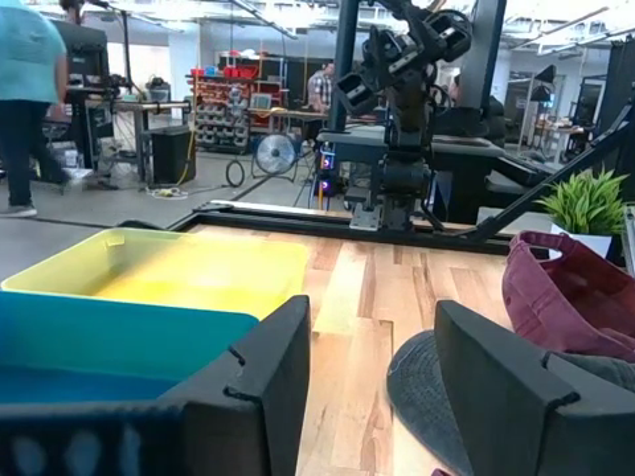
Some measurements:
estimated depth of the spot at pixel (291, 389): 7.7 cm
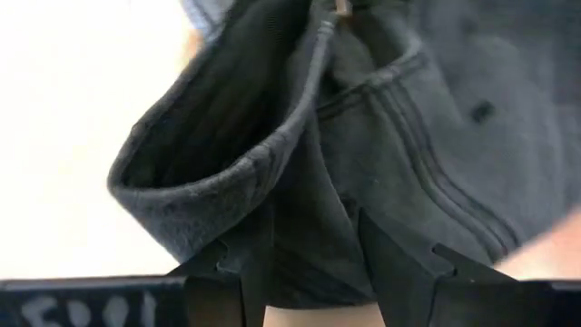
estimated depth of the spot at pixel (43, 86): 11.5 cm
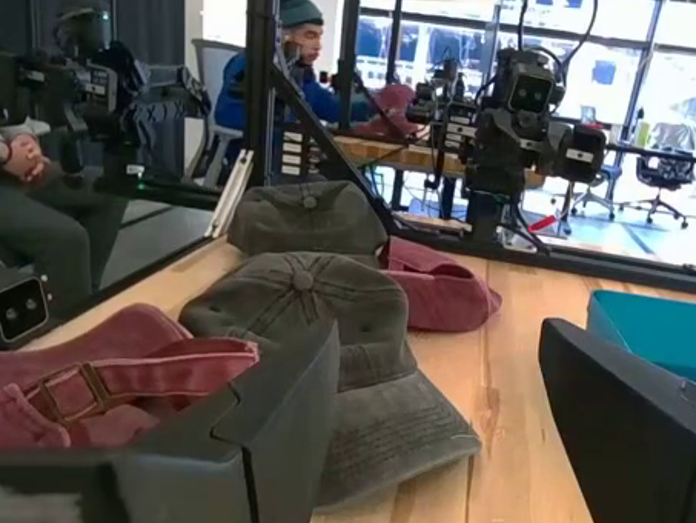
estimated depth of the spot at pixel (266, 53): 75.7 cm
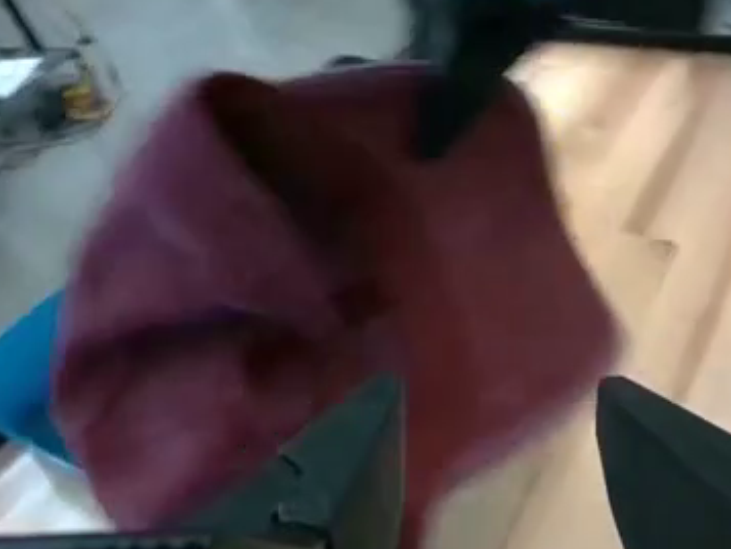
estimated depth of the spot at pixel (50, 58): 317.2 cm
